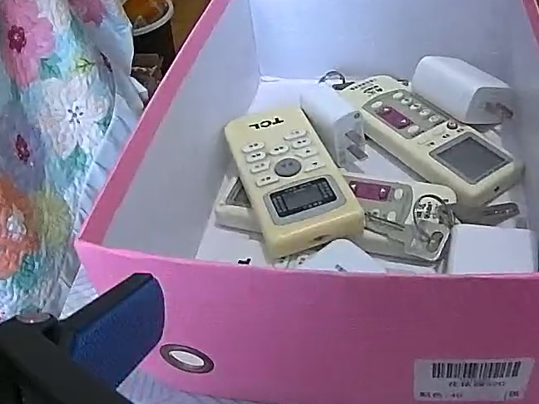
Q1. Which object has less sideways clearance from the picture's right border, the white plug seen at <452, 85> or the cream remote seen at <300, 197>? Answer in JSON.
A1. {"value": "the white plug"}

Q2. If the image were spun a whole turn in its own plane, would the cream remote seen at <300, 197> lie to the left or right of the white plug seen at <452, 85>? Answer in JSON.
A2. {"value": "left"}

